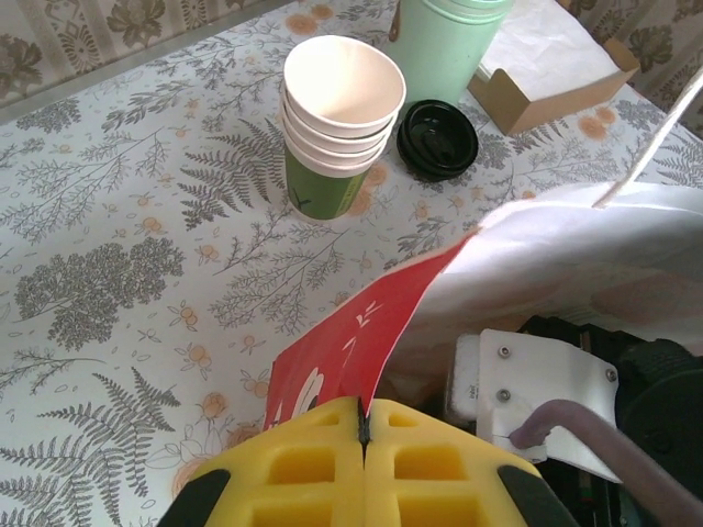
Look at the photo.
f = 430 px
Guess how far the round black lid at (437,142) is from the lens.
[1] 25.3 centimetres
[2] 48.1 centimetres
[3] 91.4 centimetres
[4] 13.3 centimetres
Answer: [2] 48.1 centimetres
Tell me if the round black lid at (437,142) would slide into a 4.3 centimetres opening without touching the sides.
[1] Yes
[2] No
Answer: [2] No
